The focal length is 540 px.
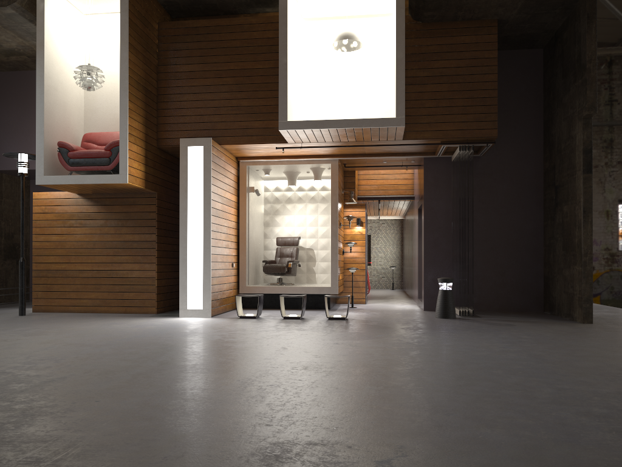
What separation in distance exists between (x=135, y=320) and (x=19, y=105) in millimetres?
6248

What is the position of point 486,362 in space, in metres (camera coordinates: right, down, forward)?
(1.65, 0.96, 5.06)

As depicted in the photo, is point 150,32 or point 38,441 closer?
point 38,441

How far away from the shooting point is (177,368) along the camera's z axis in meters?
4.71

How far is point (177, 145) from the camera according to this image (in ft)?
32.2

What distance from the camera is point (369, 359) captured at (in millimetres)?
5180

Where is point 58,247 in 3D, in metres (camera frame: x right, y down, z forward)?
(-4.74, -0.24, 10.09)

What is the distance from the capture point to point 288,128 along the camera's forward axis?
8606mm

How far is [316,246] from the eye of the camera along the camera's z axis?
1243 centimetres

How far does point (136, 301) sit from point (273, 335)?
4.02 m

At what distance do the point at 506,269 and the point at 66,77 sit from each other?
29.0 feet

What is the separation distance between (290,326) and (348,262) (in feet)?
15.4

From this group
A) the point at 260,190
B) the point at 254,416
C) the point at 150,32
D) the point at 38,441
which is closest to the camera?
the point at 38,441

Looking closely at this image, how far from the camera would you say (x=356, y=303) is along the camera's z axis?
40.6ft

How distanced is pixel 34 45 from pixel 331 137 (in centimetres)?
607

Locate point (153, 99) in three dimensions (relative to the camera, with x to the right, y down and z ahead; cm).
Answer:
(-284, -290, 972)

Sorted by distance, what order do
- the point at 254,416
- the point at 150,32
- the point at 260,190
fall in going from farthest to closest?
the point at 260,190 → the point at 150,32 → the point at 254,416

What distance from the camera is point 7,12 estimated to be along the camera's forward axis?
891cm

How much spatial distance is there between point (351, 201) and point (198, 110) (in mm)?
3813

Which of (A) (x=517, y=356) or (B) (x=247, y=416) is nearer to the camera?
(B) (x=247, y=416)

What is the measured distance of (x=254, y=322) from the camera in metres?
8.45

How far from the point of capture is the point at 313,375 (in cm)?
444

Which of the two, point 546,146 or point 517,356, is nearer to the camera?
point 517,356
